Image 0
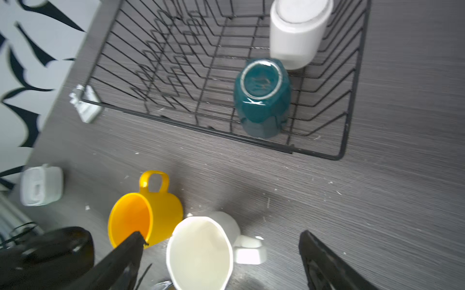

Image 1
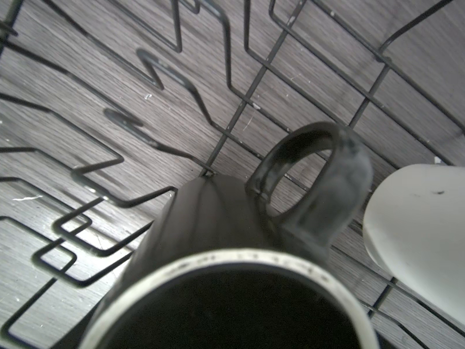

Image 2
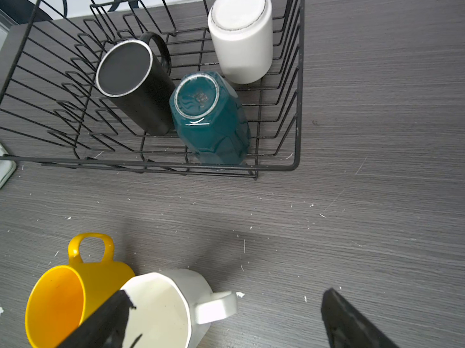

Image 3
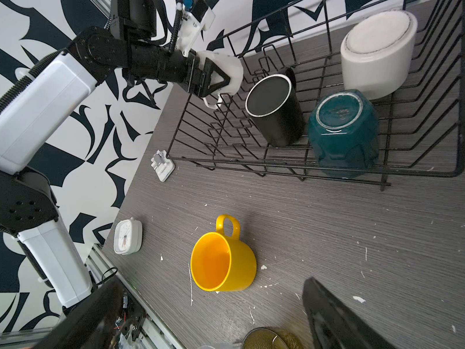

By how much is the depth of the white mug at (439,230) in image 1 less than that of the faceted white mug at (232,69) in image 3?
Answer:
0.332 m
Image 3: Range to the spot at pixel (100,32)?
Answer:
0.287 m
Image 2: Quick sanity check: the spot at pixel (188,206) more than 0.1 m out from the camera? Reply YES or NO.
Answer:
YES
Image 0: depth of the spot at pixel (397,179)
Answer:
0.241 m
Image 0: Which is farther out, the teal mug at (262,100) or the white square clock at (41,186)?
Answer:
The white square clock
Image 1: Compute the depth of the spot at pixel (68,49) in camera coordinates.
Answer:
0.132 m
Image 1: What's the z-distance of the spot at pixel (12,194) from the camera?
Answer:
0.143 m
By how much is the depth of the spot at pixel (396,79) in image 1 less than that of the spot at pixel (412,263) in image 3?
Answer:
0.100 m
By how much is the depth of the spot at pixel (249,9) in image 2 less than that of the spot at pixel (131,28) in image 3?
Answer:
0.048 m
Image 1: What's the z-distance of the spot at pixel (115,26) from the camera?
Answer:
0.133 m
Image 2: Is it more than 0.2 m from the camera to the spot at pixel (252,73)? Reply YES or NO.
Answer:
YES
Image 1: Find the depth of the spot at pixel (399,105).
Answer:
0.174 m
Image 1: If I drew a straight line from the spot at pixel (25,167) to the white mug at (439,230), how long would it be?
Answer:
0.275 m
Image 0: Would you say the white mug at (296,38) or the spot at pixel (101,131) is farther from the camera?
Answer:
The spot at pixel (101,131)
